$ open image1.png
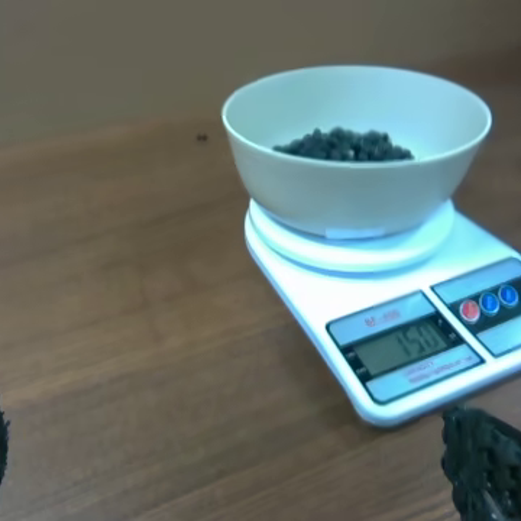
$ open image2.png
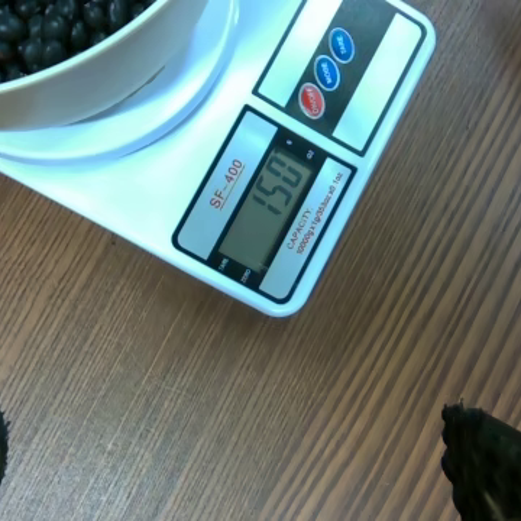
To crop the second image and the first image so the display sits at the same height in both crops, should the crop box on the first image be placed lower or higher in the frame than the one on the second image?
lower

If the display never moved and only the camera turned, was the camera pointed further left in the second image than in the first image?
no

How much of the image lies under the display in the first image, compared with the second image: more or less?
less

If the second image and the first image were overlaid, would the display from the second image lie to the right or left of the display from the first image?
left

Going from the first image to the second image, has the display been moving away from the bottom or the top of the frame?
the bottom

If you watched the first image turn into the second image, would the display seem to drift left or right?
left

